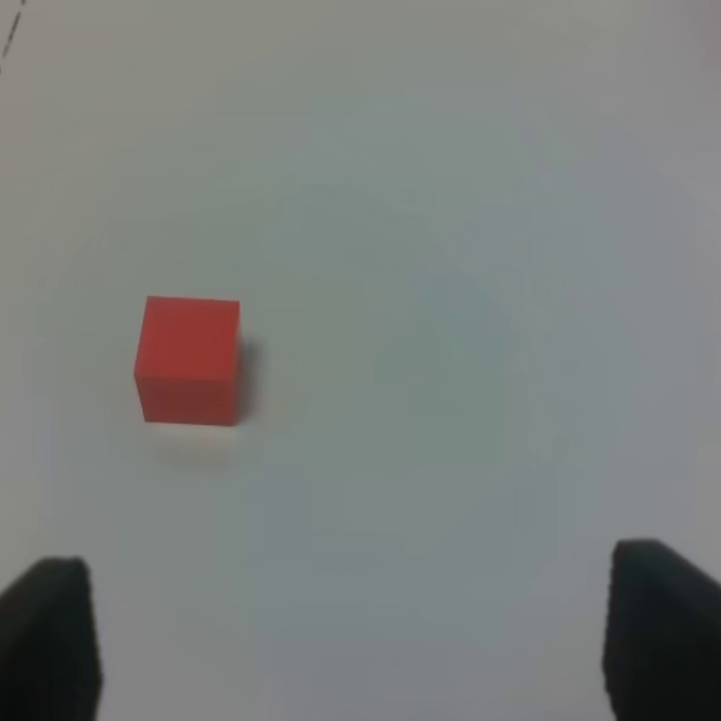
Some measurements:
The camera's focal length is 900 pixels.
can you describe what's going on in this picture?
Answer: a red cube sits on a plain, pale greyish-white surface, a bit left of the middle. two dark, blurry gripper fingers poke in at the bottom corners, and there's a broken dark line at the top left.
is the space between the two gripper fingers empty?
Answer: yes, there's nothing between them.
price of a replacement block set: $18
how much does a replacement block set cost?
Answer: $18
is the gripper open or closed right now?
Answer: open
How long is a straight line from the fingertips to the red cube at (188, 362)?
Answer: 264 mm.
